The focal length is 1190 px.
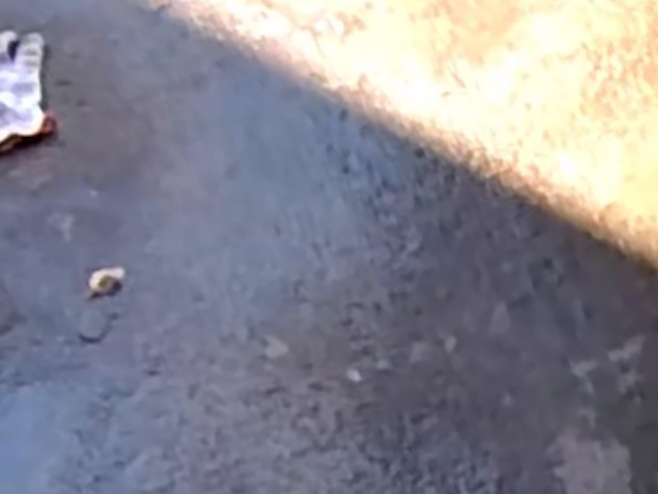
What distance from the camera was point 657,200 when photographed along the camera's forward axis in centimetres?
108.4

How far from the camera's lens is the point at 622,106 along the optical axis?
1156 millimetres

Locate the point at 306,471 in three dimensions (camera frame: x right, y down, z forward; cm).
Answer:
(-1.7, 17.0, 92.1)

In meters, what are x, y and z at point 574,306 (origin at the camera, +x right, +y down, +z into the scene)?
(0.208, 0.051, 1.007)

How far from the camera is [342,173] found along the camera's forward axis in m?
1.11

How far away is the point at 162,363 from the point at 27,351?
0.11 m

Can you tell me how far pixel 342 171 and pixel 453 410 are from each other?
0.27 m

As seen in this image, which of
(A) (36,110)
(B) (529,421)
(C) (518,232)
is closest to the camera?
(B) (529,421)

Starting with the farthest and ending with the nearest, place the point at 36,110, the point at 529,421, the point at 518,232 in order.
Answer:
the point at 36,110
the point at 518,232
the point at 529,421

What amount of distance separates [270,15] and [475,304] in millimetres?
445

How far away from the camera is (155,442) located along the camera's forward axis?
3.071ft

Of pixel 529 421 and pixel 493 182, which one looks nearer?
pixel 529 421

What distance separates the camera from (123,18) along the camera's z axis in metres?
1.27

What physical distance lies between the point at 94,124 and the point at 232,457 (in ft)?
1.33

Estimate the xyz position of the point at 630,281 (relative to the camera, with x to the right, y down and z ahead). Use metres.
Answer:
(0.263, 0.030, 1.031)

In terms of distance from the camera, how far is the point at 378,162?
1119mm

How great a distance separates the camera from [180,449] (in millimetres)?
930

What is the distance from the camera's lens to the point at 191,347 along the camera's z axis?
993 millimetres

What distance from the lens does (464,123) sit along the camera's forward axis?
1.15 meters

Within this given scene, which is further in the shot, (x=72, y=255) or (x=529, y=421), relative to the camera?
(x=72, y=255)

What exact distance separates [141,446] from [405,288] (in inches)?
9.99

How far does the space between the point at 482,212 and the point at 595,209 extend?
10.5 cm

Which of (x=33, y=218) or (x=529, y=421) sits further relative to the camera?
(x=33, y=218)
